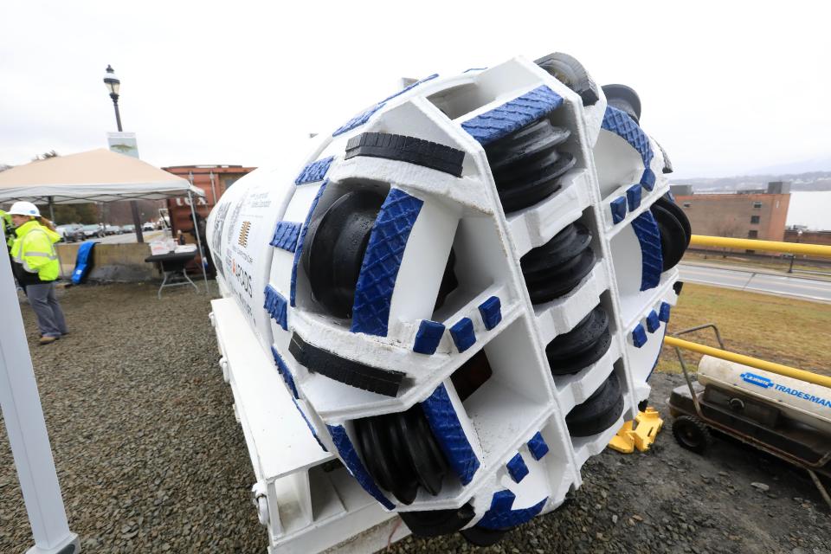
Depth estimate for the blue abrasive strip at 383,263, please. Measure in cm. 158.1 cm
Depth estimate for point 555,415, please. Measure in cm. 181.5 cm
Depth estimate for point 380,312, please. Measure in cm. 158.3 cm
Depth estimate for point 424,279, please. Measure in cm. 164.1 cm
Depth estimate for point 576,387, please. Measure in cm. 184.2 cm
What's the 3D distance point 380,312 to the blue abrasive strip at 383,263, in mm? 176 mm
